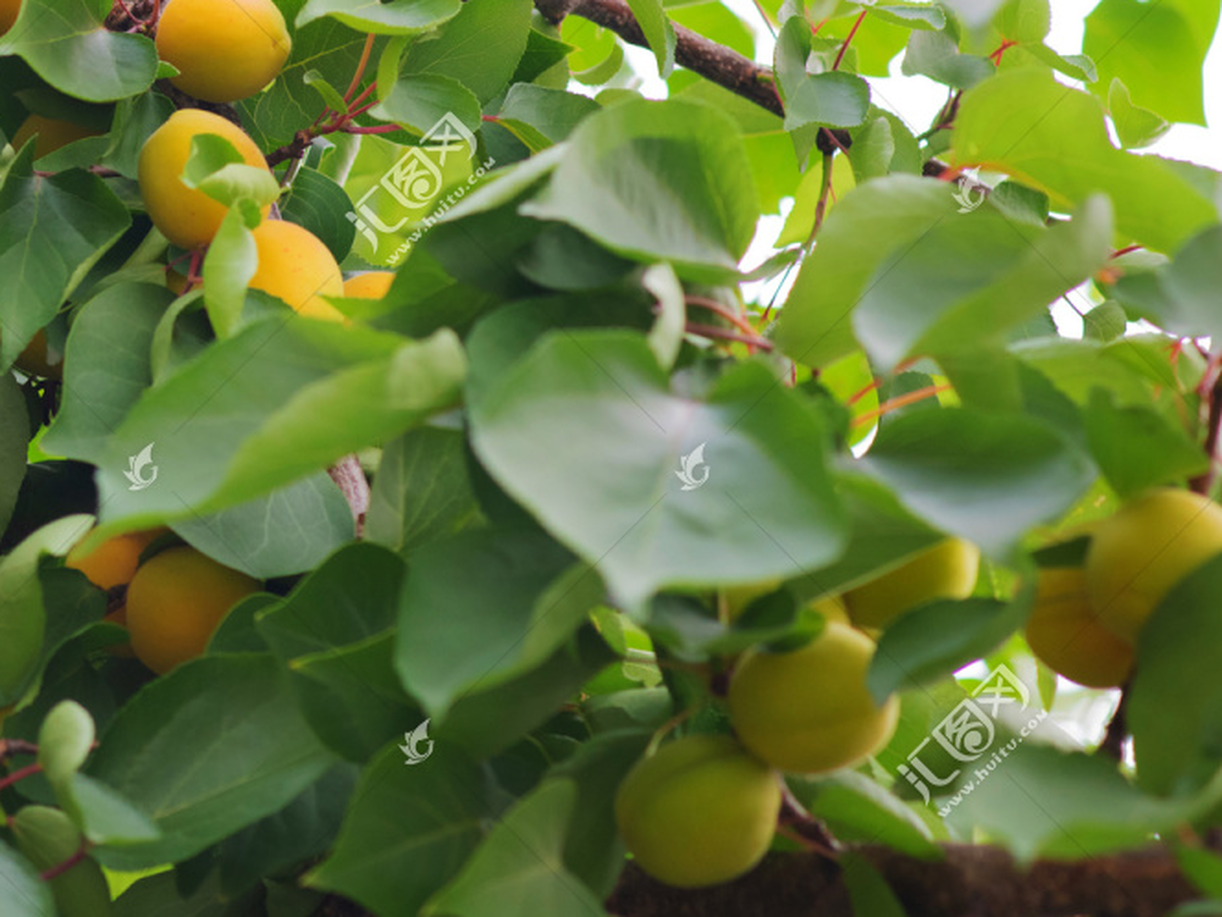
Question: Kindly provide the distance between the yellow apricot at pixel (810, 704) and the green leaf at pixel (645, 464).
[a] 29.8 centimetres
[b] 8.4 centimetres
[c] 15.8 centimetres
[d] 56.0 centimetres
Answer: [b] 8.4 centimetres

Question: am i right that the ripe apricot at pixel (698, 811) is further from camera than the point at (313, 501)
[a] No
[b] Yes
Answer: [a] No

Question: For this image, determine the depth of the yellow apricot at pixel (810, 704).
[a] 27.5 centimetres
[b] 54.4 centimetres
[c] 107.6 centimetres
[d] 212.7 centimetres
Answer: [b] 54.4 centimetres

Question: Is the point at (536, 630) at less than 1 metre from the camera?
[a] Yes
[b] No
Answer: [a] Yes

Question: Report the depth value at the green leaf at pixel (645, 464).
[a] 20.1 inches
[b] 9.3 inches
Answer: [a] 20.1 inches

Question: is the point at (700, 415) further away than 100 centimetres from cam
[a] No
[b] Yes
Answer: [a] No

